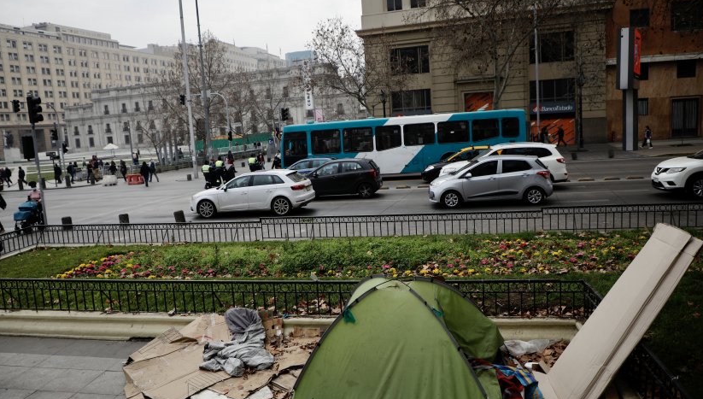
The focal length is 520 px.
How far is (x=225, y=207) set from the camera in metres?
17.8

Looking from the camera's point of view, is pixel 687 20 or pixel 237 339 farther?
pixel 687 20

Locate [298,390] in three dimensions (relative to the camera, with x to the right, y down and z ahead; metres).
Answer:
(-0.52, 1.86, 5.08)

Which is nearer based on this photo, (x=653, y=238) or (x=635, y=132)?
(x=653, y=238)

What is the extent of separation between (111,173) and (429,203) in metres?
30.9

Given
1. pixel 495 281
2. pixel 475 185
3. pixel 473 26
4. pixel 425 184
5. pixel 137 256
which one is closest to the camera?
pixel 495 281

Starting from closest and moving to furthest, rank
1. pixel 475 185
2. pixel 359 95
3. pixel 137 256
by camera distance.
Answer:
pixel 137 256 → pixel 475 185 → pixel 359 95

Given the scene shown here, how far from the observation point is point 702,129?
124 feet

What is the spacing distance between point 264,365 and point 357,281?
162cm

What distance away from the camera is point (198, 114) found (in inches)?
2223

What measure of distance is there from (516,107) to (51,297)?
3572 centimetres

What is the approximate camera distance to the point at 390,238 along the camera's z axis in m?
11.5

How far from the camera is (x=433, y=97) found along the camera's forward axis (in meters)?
39.8

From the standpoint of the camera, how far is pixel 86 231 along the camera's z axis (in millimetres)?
14889

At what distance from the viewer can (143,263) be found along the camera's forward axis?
1104 cm

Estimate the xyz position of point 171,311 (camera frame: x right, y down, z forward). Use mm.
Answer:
(-2775, 1721, 7995)

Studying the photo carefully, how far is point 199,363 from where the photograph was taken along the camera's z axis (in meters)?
6.47

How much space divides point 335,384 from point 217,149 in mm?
56971

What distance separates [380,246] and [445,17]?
25690mm

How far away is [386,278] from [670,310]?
393cm

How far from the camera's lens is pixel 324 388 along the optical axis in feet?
16.1

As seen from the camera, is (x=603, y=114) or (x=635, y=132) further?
(x=603, y=114)

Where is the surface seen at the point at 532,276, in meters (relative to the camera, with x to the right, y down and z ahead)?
(2.86, 1.22, 8.34)
